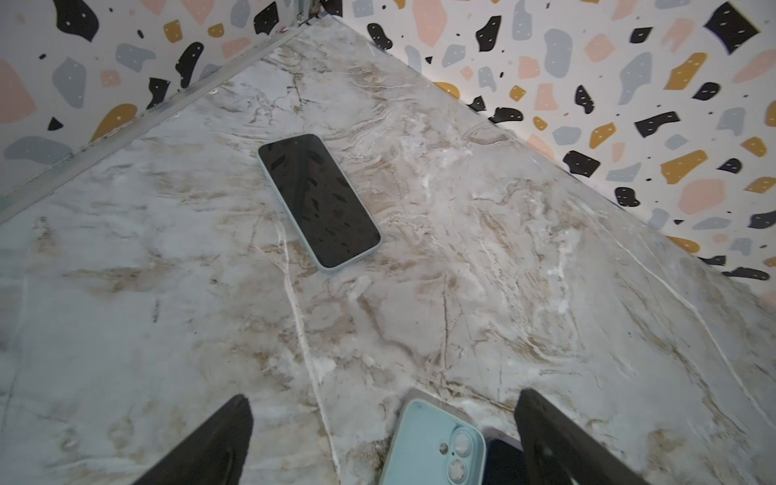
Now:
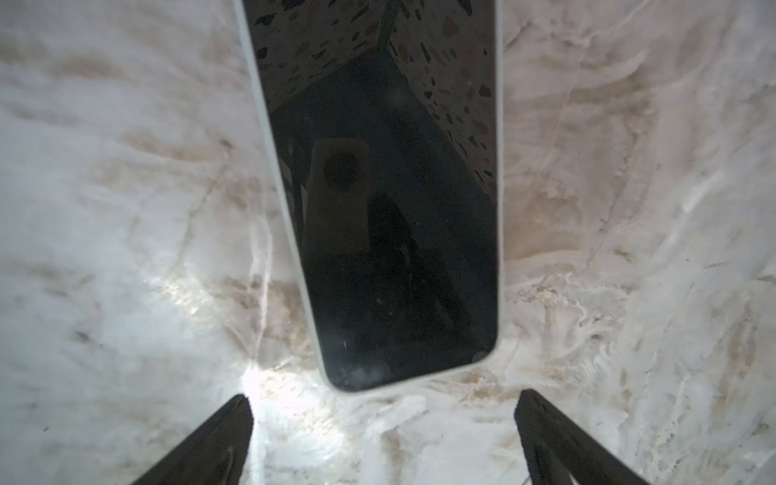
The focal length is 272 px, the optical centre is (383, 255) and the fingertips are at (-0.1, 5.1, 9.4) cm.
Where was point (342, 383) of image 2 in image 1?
[327, 265]
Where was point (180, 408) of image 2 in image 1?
[258, 306]
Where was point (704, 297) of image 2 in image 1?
[458, 210]
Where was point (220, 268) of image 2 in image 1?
[267, 241]
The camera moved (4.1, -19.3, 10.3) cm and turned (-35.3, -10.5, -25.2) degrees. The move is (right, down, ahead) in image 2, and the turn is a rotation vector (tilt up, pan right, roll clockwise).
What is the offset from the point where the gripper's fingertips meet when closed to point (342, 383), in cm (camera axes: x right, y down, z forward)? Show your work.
Match in image 1: (327, 265)
Lens distortion: small
With the camera's turn undone = (327, 265) rotated by (35.3, 10.5, 25.2) degrees = (415, 65)
Disparity in y = 65 - 383 = -318 px
Pixels from centre = 65 - 255 = -190 px
Depth = (focal length * move down - pixels from centre * move ahead) / disparity = (272 * (-19.3) - (-190) * 10.3) / (-318) = (-5249.6 - (-1957)) / (-318) = -3292.6 / (-318) = 10.4 cm
Right of the camera ~ -1.5 cm
Down from the camera ~ 4.5 cm
Offset = (right, down, depth) - fingertips = (-1.5, 4.5, 10.4) - (-0.1, 5.1, 9.4) = (-1.4, -0.6, 1.0) cm
Between the fingers? maybe
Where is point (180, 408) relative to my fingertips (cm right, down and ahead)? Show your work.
Match in image 1: (258, 306)
Lens distortion: small
With the camera's turn undone = (258, 306) rotated by (35.3, 10.5, 25.2) degrees = (330, 83)
Disparity in y = 83 - 408 = -325 px
Pixels from centre = 83 - 255 = -172 px
Depth = (focal length * move down - pixels from centre * move ahead) / disparity = (272 * (-19.3) - (-172) * 10.3) / (-325) = (-5249.6 - (-1771.6)) / (-325) = -3478 / (-325) = 10.7 cm
Right of the camera ~ -8.0 cm
Down from the camera ~ 5.6 cm
Offset = (right, down, depth) - fingertips = (-8.0, 5.6, 10.7) - (-0.1, 5.1, 9.4) = (-7.9, 0.5, 1.3) cm
Between the fingers? no
